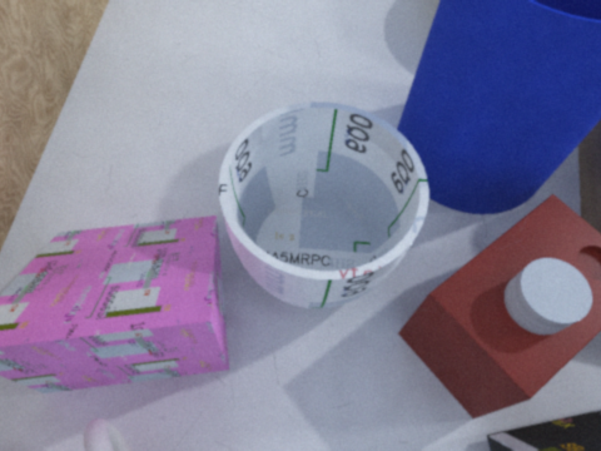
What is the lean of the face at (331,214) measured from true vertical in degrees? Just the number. 90
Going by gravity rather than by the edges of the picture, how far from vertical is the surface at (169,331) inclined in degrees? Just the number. 2
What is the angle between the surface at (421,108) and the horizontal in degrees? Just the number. 90
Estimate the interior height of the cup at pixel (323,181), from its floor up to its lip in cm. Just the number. 7
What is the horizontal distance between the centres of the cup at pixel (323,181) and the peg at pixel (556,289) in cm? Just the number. 11
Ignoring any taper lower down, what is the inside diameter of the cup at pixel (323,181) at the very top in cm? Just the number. 9
